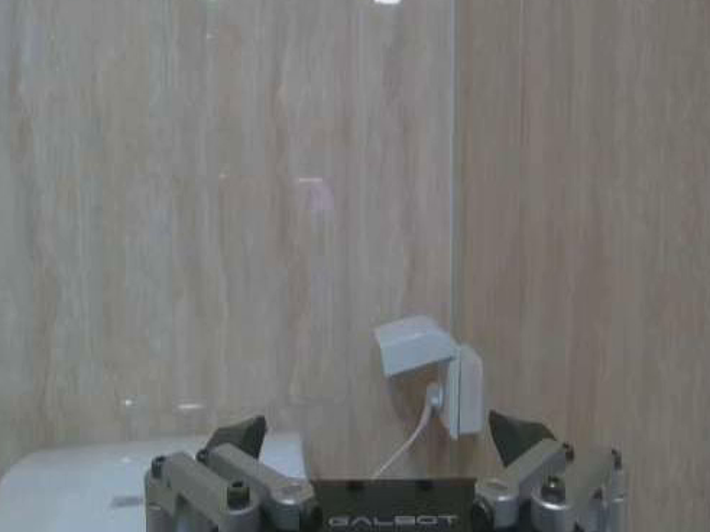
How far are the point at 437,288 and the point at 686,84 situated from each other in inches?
20.65

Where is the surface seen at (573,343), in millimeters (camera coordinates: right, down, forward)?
(222, 59, 472)

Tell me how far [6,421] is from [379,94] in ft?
2.428

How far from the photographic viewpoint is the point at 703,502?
12.51 inches

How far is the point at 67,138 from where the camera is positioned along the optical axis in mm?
759

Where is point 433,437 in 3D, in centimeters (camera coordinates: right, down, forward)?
(13.8, 22.7, 82.4)

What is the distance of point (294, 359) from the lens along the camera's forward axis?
821 mm

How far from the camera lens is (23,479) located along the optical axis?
24.88 inches

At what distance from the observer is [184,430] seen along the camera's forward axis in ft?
2.637

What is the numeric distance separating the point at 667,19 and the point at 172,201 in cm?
69.0

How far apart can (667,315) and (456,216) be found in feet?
1.578

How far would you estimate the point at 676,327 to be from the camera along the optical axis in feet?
1.131

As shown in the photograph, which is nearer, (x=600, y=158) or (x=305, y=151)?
(x=600, y=158)

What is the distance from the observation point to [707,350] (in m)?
0.317

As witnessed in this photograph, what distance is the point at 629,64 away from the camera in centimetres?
39.9

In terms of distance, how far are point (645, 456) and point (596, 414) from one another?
0.210ft

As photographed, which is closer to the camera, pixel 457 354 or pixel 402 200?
pixel 457 354

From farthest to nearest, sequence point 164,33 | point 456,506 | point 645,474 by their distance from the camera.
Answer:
1. point 164,33
2. point 645,474
3. point 456,506

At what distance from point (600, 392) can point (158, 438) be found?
68.3cm

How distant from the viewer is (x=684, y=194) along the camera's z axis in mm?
340

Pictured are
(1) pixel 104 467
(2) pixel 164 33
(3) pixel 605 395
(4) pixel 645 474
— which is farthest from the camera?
(2) pixel 164 33

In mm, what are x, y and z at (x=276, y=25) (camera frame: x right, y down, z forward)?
(-128, -298, 785)
